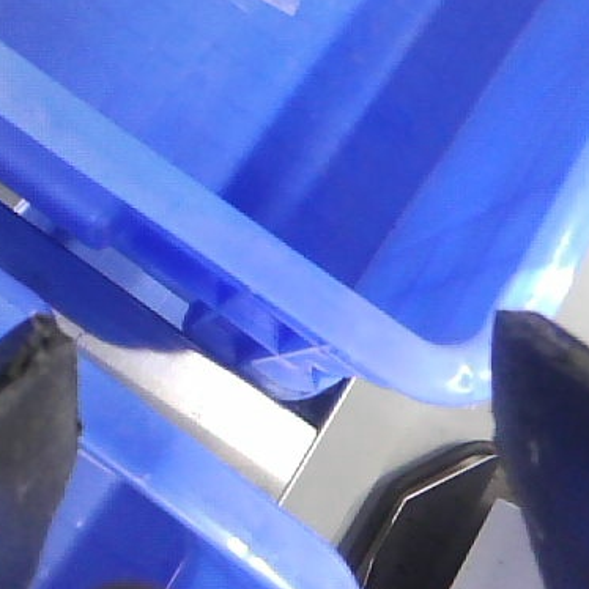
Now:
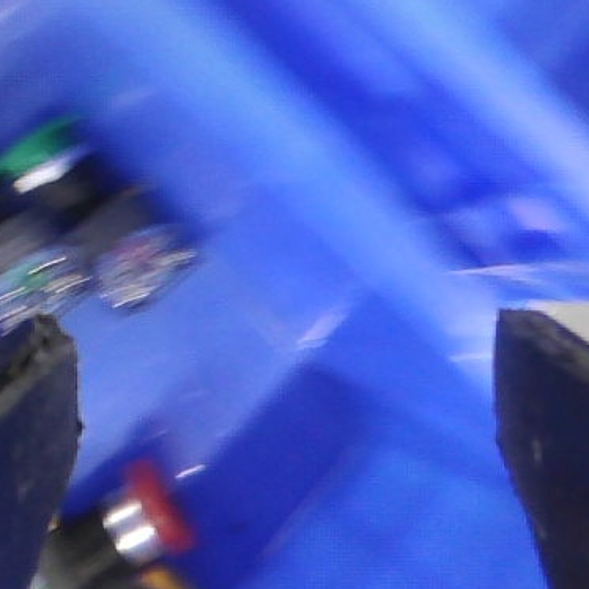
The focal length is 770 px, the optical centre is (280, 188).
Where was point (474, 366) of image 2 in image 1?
[165, 496]
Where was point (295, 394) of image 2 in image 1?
[111, 518]
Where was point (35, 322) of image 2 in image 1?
on the gripper
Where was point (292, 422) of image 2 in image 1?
[112, 549]
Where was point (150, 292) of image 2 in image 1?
out of view
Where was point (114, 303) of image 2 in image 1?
out of view
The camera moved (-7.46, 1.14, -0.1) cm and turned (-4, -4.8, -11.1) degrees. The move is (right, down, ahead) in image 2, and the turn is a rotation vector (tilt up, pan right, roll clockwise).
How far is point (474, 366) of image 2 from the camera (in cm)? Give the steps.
In image 1: (165, 496)
Lens distortion: small
Corrected for the turn = (165, 496) rotated by (4, 4.8, 11.1) degrees = (182, 412)
Disparity in x = 182 - 474 = -292 px
Pixels from centre = 182 - 280 = -98 px
Depth = (focal length · move right - pixels from centre · move ahead) / disparity = (770 · (-7.46) - (-98) · (-0.1)) / (-292) = (-5744.2 - 9.8) / (-292) = -5754 / (-292) = 19.7 cm
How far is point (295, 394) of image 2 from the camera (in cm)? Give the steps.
In image 1: (111, 518)
Lens distortion: small
Corrected for the turn = (111, 518) rotated by (4, 4.8, 11.1) degrees = (128, 421)
Disparity in x = 128 - 295 = -167 px
Pixels from centre = 128 - 280 = -152 px
Depth = (focal length · move right - pixels from centre · move ahead) / disparity = (770 · (-7.46) - (-152) · (-0.1)) / (-167) = (-5744.2 - 15.2) / (-167) = -5759.4 / (-167) = 34.5 cm
